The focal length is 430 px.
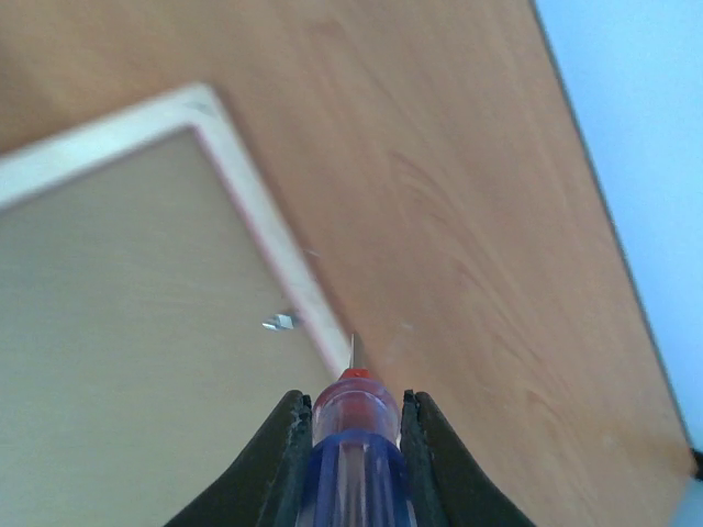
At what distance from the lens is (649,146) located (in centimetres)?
38.9

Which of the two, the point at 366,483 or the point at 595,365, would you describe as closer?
the point at 366,483

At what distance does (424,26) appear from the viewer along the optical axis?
0.972 ft

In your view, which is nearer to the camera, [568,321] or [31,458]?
[31,458]

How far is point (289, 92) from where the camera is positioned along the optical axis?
246 mm

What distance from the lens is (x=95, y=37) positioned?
0.20 m

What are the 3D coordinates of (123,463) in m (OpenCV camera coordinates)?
(-0.110, 0.098, 0.206)

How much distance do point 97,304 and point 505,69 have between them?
33.0 centimetres

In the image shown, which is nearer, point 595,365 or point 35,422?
point 35,422

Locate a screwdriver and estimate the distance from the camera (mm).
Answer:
[354, 455], 79 mm

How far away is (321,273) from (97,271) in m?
0.12

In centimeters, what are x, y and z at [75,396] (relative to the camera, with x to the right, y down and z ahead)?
(-12.6, 6.2, 19.4)

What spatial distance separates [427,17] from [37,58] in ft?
0.77

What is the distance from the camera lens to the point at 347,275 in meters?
0.27

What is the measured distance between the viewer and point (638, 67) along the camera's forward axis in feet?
1.16

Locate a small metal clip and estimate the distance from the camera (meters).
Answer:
[280, 321], 0.245 meters

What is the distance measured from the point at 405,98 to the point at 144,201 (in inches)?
7.10

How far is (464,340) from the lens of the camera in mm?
328

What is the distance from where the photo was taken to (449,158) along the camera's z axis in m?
0.31
